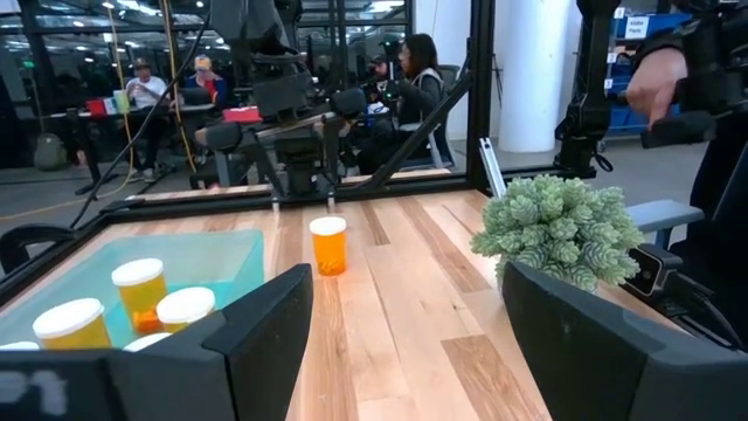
What is the depth value of the lone bottle, in meters? A rough figure will do. Digits only.
0.47
Could you tell me how long the lone bottle is in the real world, in meters? A rough figure will do. Digits only.
0.08
Is the lone bottle small enough across to fit a 0.03 m opening? Reply YES or NO.
NO
